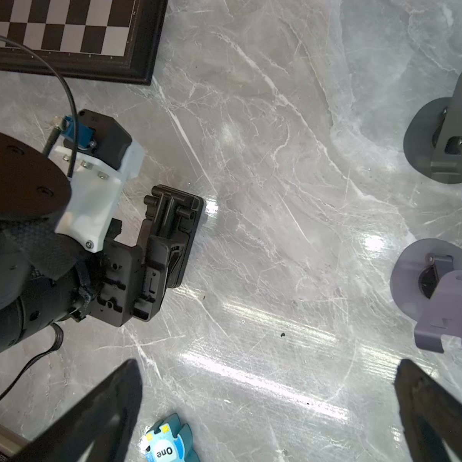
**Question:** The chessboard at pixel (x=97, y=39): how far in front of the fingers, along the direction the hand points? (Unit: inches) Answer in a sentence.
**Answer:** Along where the gripper points, the separation between its tips and the chessboard at pixel (x=97, y=39) is 13.5 inches.

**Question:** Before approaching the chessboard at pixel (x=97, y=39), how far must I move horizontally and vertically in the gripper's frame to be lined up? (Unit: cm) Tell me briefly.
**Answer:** Move 22.9 centimetres left and 14.0 centimetres up.

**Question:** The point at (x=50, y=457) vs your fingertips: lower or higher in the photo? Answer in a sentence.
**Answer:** The point at (x=50, y=457) is lower in the photo.

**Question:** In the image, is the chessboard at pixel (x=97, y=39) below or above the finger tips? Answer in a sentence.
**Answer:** The chessboard at pixel (x=97, y=39) appears above the finger tips in the image.

